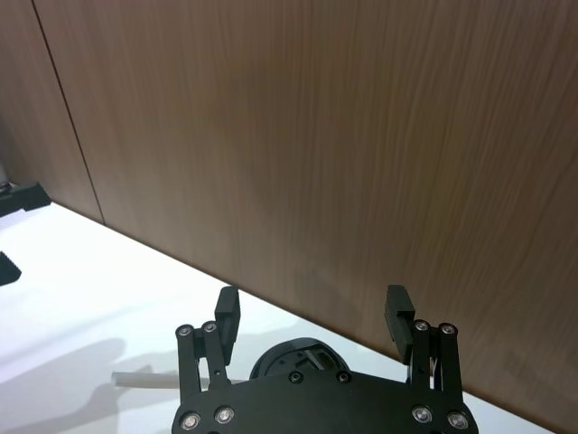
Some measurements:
<question>Give me the depth of pixel <447, 185>.</question>
<answer>11.8 inches</answer>
<question>At what distance from the camera does pixel <332, 218> appear?</question>
<answer>14.9 inches</answer>
<question>Depth reading at pixel <474, 19>?</question>
<answer>9.3 inches</answer>
